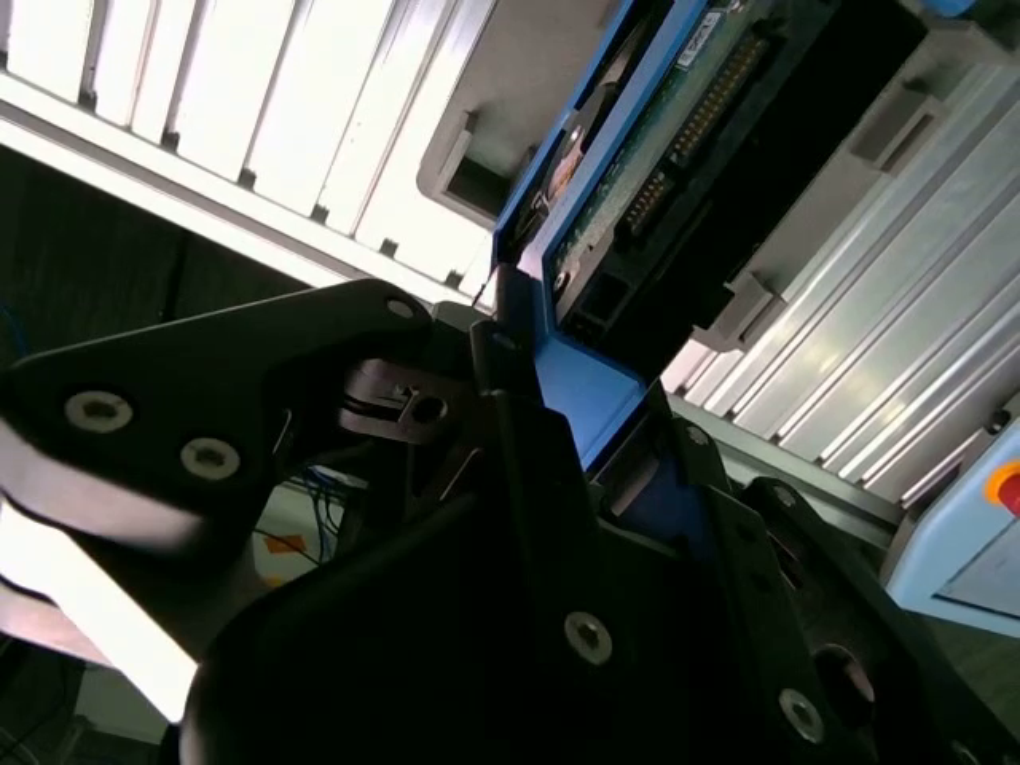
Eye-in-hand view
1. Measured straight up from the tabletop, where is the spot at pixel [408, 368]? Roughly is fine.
9 inches.
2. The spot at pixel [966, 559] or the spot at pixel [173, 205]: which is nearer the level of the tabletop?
The spot at pixel [173, 205].
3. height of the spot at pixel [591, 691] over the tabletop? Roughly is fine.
12 inches.
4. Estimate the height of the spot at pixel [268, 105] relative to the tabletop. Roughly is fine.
0 inches.
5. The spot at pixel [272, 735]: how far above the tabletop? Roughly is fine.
12 inches.
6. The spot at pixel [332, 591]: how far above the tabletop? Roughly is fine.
11 inches.
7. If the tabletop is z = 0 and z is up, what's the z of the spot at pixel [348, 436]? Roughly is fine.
10 inches.
